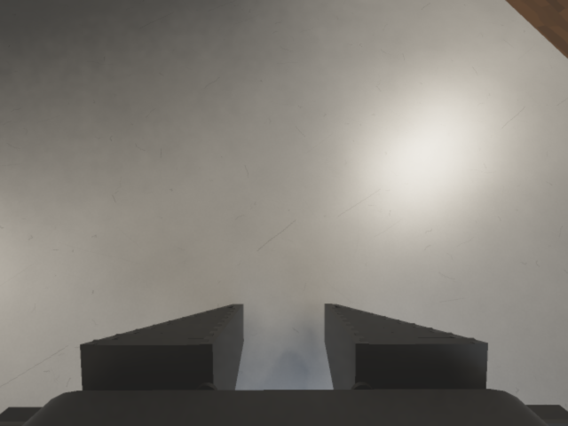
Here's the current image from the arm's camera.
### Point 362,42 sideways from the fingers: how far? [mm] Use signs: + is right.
+52

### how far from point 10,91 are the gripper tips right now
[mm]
198

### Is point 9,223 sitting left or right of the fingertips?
left

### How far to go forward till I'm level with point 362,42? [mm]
94

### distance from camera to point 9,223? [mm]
161

